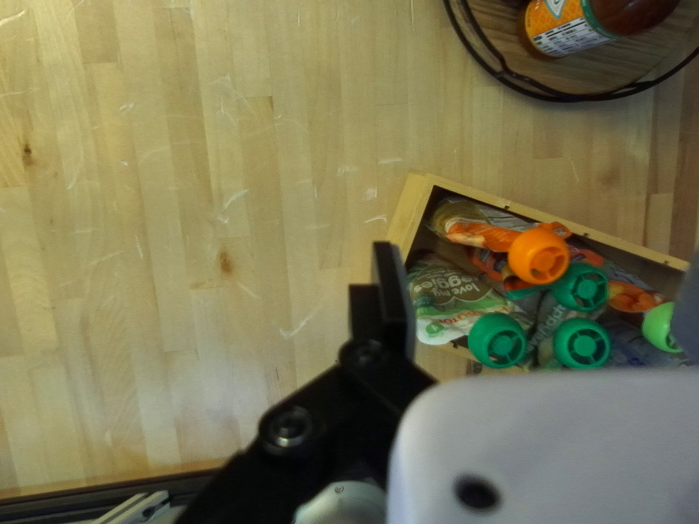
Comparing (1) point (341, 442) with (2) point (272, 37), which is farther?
(2) point (272, 37)

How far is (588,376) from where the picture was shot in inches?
3.69

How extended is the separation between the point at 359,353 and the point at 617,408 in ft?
0.172

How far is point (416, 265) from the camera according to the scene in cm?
41.8

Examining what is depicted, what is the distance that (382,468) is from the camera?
4.50 inches

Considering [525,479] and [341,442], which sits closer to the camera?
[525,479]

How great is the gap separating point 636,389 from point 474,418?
2.9 centimetres

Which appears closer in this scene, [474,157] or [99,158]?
[99,158]

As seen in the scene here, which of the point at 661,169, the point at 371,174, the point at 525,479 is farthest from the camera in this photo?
the point at 661,169

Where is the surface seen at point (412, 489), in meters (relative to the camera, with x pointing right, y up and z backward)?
(0.009, -0.034, -0.076)

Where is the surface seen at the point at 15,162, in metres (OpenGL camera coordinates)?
(-0.261, 0.078, -0.388)

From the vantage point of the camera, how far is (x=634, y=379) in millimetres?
93

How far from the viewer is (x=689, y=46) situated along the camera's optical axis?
451mm

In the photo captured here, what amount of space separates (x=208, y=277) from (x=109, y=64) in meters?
0.184

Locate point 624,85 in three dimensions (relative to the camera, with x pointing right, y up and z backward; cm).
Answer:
(23.9, 15.4, -44.7)

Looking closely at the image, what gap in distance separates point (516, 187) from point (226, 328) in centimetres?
28.7

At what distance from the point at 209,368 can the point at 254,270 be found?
0.099 m

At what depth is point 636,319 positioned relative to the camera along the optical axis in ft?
1.263

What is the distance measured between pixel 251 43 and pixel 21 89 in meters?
0.177

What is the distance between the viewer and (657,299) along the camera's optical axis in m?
0.361

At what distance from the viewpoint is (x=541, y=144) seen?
0.454 meters

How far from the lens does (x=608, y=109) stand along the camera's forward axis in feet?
1.498

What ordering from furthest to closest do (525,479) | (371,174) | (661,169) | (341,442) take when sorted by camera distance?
(661,169) → (371,174) → (341,442) → (525,479)
